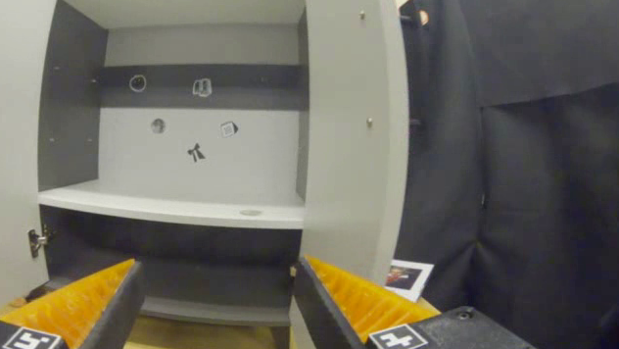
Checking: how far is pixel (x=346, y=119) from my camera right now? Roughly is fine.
Approximately 29 cm

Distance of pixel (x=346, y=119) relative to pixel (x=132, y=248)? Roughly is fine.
Approximately 62 cm

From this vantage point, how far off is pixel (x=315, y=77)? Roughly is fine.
Approximately 41 cm

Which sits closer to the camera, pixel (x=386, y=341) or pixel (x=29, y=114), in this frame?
Pixel (x=386, y=341)

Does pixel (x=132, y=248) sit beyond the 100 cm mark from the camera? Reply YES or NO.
NO

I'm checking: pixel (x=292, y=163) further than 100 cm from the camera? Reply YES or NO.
NO

